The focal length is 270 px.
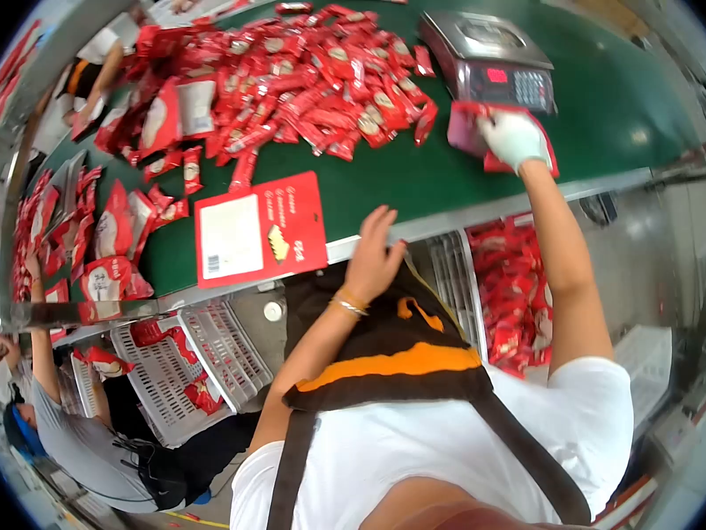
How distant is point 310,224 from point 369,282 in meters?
0.186

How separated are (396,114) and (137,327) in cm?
133.1

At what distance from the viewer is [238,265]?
528mm

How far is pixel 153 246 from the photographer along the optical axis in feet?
1.831

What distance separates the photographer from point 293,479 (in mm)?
188

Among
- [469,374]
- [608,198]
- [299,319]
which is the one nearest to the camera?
[469,374]

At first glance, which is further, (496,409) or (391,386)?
(391,386)

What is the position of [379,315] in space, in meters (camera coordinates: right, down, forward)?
(0.052, 0.097, 0.516)

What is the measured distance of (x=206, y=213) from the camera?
54.6cm

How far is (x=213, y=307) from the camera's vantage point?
1.026 metres

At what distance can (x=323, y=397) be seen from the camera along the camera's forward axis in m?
0.264

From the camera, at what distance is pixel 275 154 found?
55.9 centimetres

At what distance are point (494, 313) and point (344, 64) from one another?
0.744m

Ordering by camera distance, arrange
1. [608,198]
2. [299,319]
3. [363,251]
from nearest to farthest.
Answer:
[363,251] → [299,319] → [608,198]

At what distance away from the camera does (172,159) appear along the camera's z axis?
1.779ft

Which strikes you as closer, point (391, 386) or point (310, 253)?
point (391, 386)

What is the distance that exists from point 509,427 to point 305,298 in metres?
0.509

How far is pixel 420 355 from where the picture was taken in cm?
28.4

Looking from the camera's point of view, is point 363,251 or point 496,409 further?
point 363,251

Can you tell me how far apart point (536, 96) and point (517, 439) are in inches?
29.80

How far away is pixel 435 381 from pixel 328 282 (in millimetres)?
397

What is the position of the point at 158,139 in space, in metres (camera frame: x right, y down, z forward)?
(-0.476, -0.302, 0.479)

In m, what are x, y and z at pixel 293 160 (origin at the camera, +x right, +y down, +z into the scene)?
(-0.132, -0.230, 0.557)
